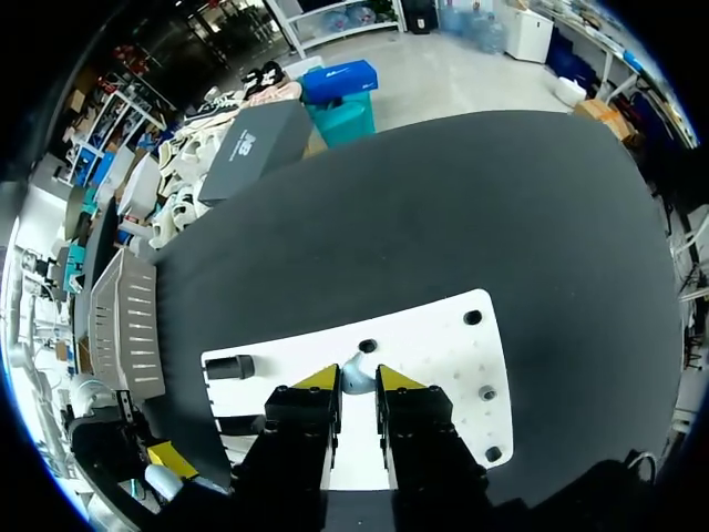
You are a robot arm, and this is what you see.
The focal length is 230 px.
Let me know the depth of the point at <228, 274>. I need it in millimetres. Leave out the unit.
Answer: 235
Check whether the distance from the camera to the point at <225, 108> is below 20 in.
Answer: No.
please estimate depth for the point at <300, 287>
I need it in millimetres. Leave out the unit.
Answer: 208
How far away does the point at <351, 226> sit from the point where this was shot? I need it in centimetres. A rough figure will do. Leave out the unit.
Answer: 21
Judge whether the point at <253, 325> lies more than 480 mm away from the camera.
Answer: No.
